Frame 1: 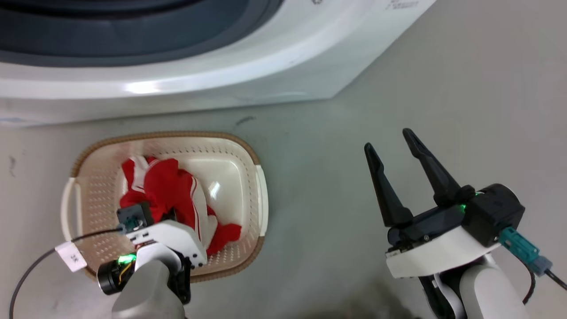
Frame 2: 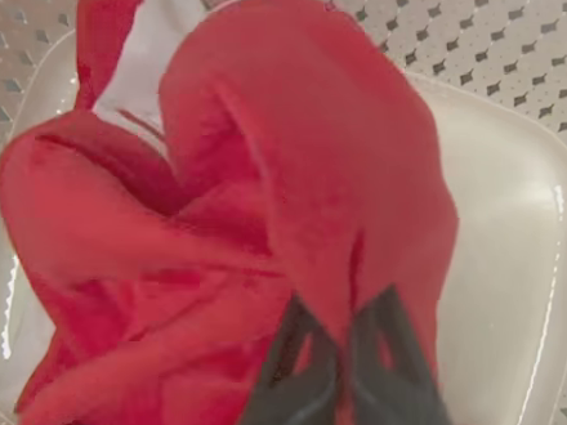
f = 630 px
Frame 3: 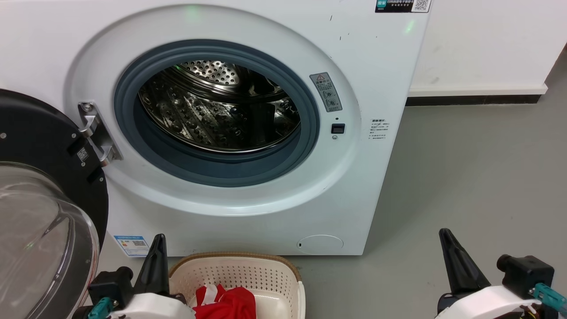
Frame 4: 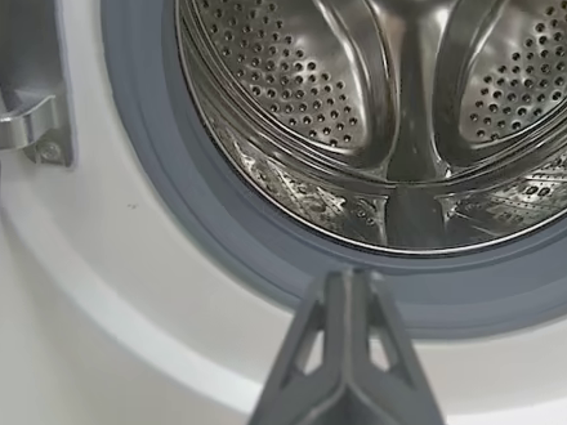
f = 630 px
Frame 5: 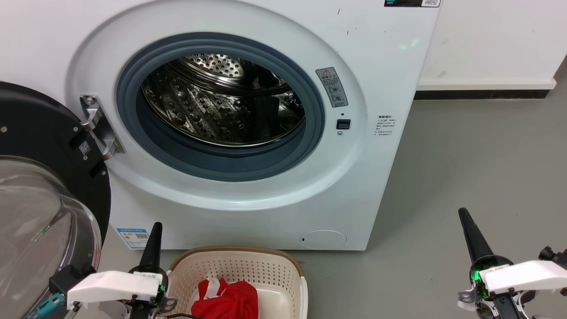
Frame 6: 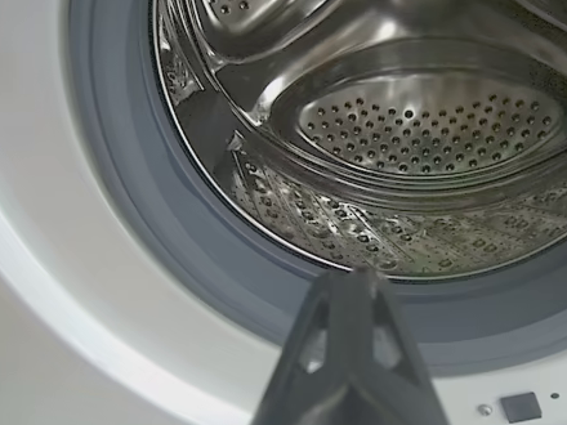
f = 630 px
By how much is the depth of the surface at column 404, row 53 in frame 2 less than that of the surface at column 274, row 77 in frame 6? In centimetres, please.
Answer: 46.7 centimeters
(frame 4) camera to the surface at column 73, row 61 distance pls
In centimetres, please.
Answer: 34.4 centimeters
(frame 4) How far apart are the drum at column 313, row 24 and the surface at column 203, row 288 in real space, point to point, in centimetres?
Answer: 39.0 centimeters
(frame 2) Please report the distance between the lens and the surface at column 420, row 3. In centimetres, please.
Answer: 22.9 centimeters
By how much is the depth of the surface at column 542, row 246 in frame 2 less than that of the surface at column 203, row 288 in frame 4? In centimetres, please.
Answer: 11.9 centimeters
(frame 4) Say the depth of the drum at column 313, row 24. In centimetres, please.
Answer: 69.6 centimeters
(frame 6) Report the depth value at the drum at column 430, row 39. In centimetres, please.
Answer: 66.2 centimeters
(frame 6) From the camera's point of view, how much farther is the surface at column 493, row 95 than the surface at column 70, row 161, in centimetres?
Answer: 31.4 centimeters
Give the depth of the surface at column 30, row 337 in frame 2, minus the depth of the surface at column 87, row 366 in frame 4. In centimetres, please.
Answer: -15.4 centimeters
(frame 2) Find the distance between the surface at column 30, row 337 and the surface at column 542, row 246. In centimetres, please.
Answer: 22.8 centimeters
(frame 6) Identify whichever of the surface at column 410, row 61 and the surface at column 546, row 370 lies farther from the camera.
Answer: the surface at column 410, row 61
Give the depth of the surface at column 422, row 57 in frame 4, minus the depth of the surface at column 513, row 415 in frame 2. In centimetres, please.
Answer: 40.9 centimeters
